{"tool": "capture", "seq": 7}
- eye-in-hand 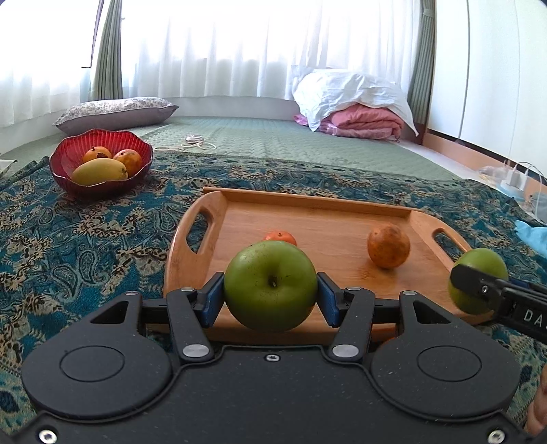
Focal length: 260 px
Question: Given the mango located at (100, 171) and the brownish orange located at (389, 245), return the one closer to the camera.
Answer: The brownish orange.

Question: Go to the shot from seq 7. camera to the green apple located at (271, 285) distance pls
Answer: 126 millimetres.

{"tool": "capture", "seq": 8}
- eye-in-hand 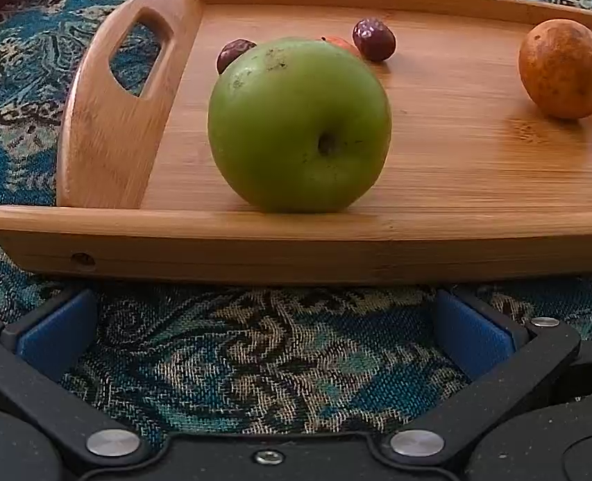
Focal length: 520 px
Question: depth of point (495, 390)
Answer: 76 millimetres.

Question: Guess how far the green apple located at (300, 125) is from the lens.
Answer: 139 millimetres.

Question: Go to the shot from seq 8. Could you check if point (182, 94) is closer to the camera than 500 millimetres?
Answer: Yep.

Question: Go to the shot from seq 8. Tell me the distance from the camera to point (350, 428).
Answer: 126 millimetres.

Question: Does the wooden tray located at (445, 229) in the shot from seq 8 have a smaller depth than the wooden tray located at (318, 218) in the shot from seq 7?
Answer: Yep.

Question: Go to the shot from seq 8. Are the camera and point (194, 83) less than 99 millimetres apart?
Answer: Nope.

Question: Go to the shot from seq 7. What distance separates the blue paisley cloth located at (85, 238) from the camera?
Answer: 263 millimetres.

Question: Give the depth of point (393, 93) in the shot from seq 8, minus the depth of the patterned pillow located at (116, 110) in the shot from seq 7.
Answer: -777 millimetres.

